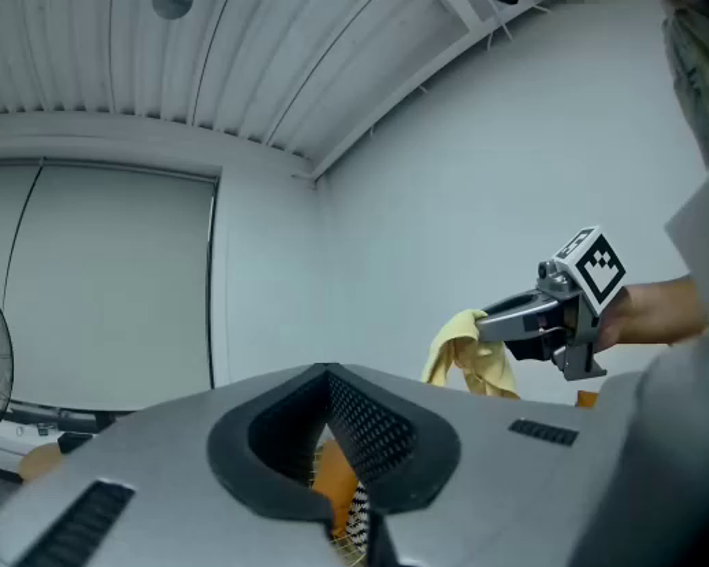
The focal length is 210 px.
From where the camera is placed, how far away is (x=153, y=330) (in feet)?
3.552

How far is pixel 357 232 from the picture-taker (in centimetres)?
176.0

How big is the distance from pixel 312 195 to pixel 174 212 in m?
1.376

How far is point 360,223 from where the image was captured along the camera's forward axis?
1.740 m

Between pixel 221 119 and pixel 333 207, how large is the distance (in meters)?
1.361

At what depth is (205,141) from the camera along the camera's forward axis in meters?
1.278

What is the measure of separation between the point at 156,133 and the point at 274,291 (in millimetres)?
1749

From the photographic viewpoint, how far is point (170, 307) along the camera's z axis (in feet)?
3.897

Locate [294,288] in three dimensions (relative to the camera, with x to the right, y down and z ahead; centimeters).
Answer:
(-51.1, 4.7, 173.2)

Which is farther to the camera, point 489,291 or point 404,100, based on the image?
point 404,100

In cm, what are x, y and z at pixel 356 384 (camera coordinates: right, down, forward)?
(0.2, 4.7, 9.3)

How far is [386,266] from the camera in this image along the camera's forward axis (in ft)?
5.158

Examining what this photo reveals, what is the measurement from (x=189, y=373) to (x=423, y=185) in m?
2.191

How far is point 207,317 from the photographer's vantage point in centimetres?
136.9

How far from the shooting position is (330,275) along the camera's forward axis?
1.986 m

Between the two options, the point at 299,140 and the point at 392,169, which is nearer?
the point at 392,169

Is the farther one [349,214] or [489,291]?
[349,214]

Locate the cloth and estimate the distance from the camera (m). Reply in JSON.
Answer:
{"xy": [467, 354], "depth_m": 0.241}
